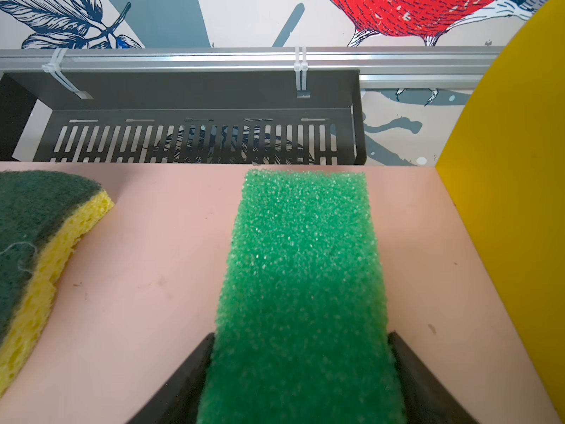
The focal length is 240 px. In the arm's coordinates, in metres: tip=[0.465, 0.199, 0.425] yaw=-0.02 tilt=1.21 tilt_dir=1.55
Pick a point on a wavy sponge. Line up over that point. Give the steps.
Wavy sponge: pixel (32, 211)
Going straight down, the gripper lands at: (303, 350)
Offset right in the image ≈ -0.133 m
Offset up in the image ≈ 0.049 m
Image right, in the arm's axes = (cos(yaw), sin(yaw)) = (cos(-0.02), sin(-0.02)) = (1.000, -0.020)
Image up, in the arm's axes = (-sin(yaw), cos(yaw)) = (0.020, 1.000)
Move = offset right × image right + offset up × image up = -0.133 × (1.000, -0.020) + 0.049 × (0.020, 1.000) = (-0.132, 0.052) m
Target = tip + move = (0.465, 0.199) + (-0.132, 0.052) = (0.333, 0.251) m
Length of the move = √((-0.132)² + 0.052²) = 0.142 m
Lined up before the move (within 0.02 m)? 0.142 ≥ 0.02, so no
